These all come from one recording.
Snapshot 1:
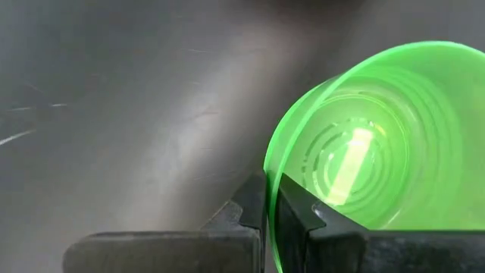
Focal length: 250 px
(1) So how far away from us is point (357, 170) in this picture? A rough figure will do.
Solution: Its depth is about 145 mm.
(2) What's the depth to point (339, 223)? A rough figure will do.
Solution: Close to 61 mm.
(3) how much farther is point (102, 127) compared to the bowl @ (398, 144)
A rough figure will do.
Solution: Looks like 87 mm.
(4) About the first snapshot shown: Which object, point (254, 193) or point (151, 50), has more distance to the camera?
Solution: That would be point (151, 50).
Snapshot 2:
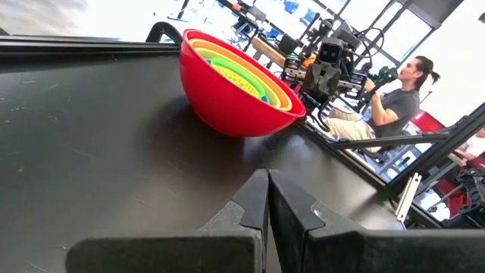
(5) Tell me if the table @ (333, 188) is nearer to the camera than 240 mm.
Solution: No
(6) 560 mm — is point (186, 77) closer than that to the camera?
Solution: Yes
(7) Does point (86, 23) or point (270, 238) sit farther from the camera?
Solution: Point (86, 23) is farther.
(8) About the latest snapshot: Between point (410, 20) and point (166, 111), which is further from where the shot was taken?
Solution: I'd go with point (410, 20).
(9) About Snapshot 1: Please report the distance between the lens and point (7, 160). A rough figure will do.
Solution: Maybe 215 mm.
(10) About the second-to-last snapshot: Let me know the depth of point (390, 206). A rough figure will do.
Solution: Depth: 153 mm.
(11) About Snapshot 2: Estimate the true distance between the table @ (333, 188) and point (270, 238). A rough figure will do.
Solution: Estimated: 298 mm.
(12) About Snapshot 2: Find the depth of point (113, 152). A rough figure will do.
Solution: About 272 mm from the camera.
